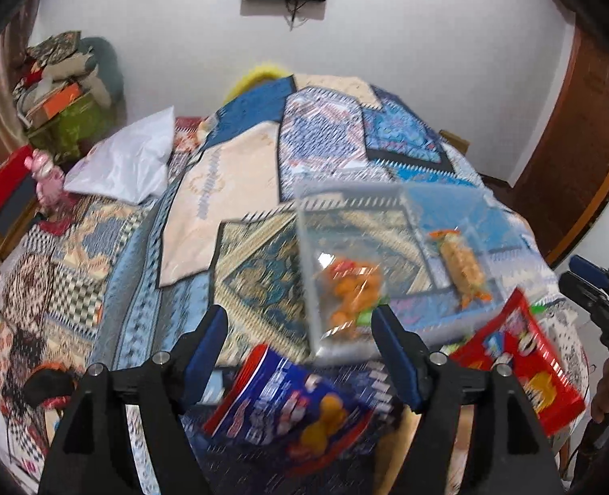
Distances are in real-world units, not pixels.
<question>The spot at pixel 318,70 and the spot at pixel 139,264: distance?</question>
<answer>Roughly 128.1 centimeters in a straight line.</answer>
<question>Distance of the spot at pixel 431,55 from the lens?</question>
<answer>The spot at pixel 431,55 sits about 93.9 centimeters away.</answer>
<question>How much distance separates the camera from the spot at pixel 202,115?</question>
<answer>About 121.4 centimeters from the camera.</answer>
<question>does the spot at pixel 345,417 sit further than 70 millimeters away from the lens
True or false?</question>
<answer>True</answer>
